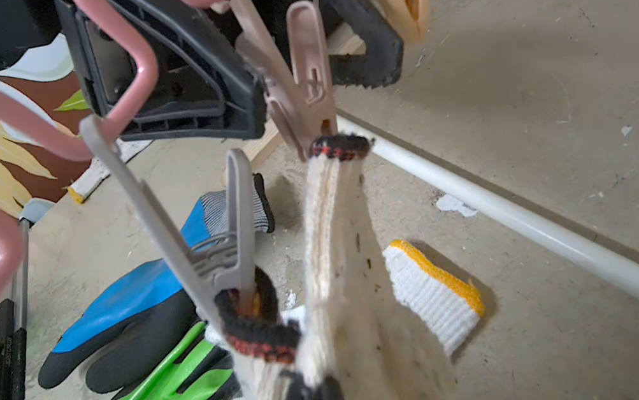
Input: Is the dusty-pink clip @ (x=301, y=69) farther from the camera than the surface at (x=16, y=48)? Reply YES or NO.
Output: NO.
Input: Am I right that the surface at (x=528, y=118) is closer to the camera than the surface at (x=232, y=122), or not? Reply YES or NO.
Output: NO.
Input: Need depth of the surface at (x=435, y=210) from the camera. Use inches.
Output: 12.2 inches.
Input: If I'm looking through this camera, how far away is the surface at (x=357, y=300)? Use inches.
Output: 4.3 inches.
Input: What's the distance between the dusty-pink clip @ (x=301, y=69) and the surface at (x=16, y=48)? Use inches.
Output: 6.6 inches.
Input: Is the distance from the camera to the surface at (x=78, y=286) smaller than the distance from the camera to the surface at (x=486, y=254)? Reply YES or NO.
Output: NO.
